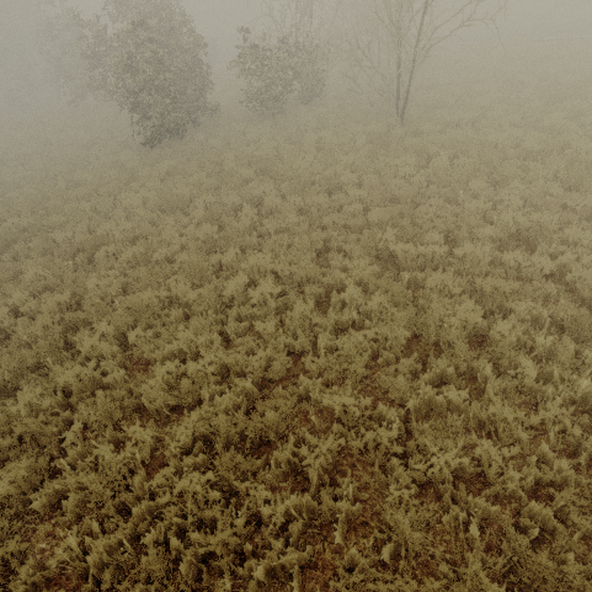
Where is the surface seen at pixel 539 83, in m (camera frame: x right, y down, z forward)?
(10.24, -9.02, 16.94)

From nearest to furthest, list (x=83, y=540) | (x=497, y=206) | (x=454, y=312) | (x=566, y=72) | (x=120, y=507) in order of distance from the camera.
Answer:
(x=83, y=540)
(x=120, y=507)
(x=454, y=312)
(x=497, y=206)
(x=566, y=72)

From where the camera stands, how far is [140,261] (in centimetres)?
941

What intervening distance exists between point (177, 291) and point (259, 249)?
251 centimetres

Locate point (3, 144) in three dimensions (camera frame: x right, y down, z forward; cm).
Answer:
(-1924, -995, 2446)

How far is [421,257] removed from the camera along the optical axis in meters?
7.81

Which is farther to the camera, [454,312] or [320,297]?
[320,297]

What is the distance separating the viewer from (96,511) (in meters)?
4.80

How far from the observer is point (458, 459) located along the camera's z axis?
4395 mm

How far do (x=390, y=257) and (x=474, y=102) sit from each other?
419 inches

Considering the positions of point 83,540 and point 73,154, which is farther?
point 73,154

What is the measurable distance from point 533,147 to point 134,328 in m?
11.4

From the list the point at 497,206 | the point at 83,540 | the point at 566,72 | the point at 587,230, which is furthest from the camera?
the point at 566,72

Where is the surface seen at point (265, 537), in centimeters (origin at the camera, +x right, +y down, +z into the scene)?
(-35, 261, 436)

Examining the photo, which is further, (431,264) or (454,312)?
(431,264)

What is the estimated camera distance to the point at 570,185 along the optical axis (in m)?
9.65

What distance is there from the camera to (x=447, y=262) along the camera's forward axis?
8.02m

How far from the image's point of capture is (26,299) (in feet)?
29.5

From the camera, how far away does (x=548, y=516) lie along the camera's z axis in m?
4.20

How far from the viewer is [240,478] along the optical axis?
4.47 metres

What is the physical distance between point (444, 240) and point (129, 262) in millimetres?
7351

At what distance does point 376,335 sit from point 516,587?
3417 mm

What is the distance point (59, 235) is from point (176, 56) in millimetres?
11514
